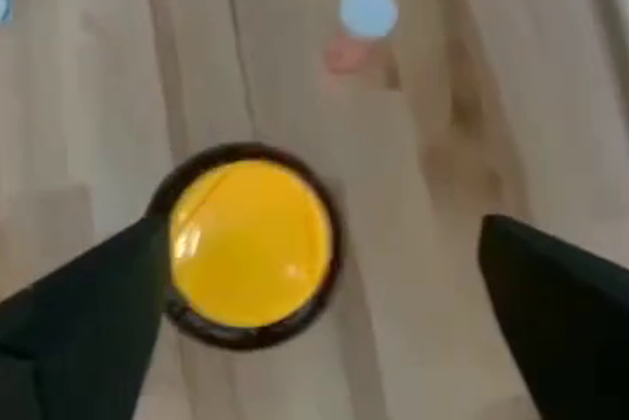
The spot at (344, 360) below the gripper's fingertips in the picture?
Yes
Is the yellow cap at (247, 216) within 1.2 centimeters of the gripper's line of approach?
No
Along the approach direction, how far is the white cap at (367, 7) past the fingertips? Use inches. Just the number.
6.6
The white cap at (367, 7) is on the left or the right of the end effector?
right
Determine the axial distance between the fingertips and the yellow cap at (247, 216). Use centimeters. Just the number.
4.7
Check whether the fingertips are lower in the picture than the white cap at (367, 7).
Yes
